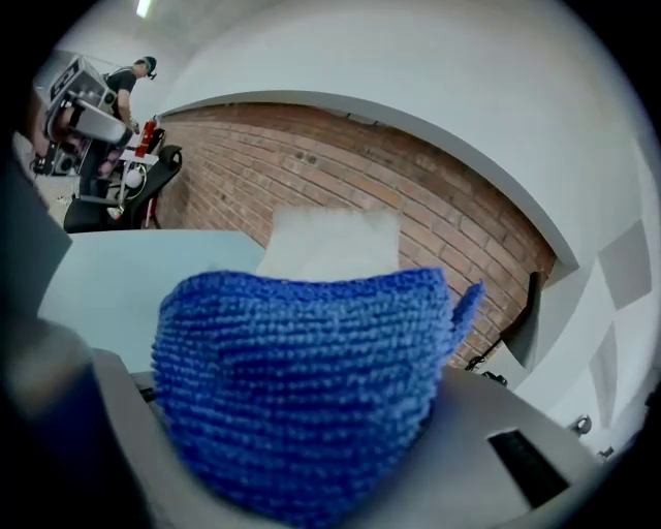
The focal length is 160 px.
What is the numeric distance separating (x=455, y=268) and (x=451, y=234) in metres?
0.11

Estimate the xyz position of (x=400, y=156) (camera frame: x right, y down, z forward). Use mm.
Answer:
(240, -367, 451)

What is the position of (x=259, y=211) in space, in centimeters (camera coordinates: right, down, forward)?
(-33.0, -23.9, 67.0)

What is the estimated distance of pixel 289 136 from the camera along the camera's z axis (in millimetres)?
582

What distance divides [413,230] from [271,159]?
2.242ft

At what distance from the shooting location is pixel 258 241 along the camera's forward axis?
0.69m

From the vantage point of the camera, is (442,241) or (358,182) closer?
(442,241)

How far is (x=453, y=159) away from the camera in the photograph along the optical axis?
38.7cm

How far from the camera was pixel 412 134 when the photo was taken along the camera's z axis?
1.377 ft

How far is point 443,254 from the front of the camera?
0.45 meters

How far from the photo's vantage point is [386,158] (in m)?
0.47

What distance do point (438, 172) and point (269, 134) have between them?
2.529ft

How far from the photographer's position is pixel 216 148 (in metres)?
0.77

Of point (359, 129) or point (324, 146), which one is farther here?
point (324, 146)

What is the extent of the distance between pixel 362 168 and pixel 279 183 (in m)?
0.36

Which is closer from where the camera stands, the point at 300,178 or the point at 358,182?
the point at 358,182

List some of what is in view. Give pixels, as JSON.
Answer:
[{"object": "bunched blue cloth", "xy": [305, 383]}]

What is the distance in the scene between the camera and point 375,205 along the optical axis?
50.4 cm
